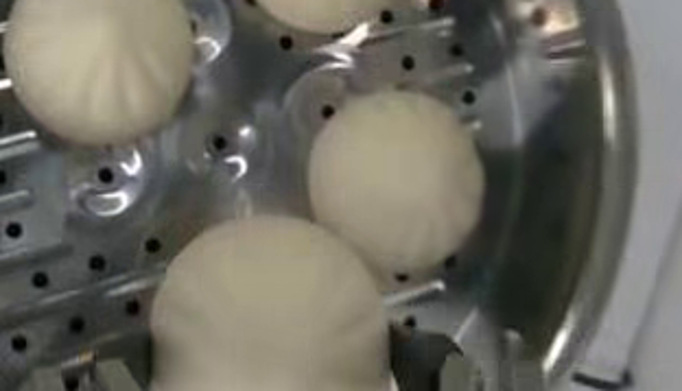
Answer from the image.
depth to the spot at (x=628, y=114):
283 millimeters
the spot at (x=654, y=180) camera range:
544 millimeters
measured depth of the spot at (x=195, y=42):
306 millimeters
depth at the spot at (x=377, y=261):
291 millimeters
